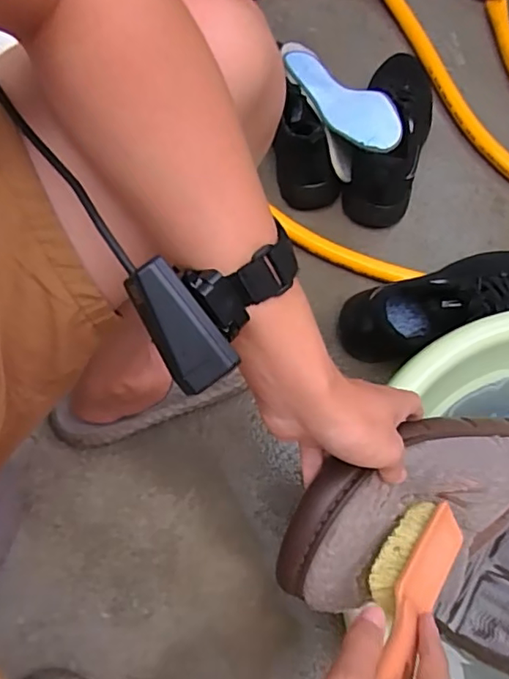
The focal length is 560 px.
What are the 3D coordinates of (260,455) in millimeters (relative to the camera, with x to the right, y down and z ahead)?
(8, 149, 736)

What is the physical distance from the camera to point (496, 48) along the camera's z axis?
932mm

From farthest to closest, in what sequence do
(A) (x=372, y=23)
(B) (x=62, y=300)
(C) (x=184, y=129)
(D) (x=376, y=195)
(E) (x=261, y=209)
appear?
(A) (x=372, y=23) > (D) (x=376, y=195) > (B) (x=62, y=300) > (E) (x=261, y=209) > (C) (x=184, y=129)

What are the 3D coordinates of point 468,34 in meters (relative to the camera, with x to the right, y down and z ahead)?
(0.373, -0.534, 0.946)

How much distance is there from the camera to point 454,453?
440mm

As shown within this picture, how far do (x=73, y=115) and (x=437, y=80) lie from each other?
811 millimetres

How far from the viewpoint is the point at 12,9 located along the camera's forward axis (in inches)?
9.10

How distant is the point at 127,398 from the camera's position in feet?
2.14

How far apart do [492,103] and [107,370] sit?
76.2 centimetres

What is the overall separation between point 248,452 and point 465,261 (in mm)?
391

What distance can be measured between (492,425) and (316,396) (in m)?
0.24

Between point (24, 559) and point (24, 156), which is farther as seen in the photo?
point (24, 559)

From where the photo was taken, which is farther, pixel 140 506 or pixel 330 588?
pixel 140 506

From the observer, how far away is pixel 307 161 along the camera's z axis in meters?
0.79

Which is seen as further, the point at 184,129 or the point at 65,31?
the point at 184,129

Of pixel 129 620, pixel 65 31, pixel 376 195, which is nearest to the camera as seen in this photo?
pixel 65 31

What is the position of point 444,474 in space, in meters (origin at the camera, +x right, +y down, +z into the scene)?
(0.144, 0.101, 0.427)

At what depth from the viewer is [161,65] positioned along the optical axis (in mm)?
249

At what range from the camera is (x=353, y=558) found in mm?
406

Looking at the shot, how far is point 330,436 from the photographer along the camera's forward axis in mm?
337

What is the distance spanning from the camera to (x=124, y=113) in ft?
0.84

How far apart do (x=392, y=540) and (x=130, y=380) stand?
1.108ft

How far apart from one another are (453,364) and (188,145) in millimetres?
413
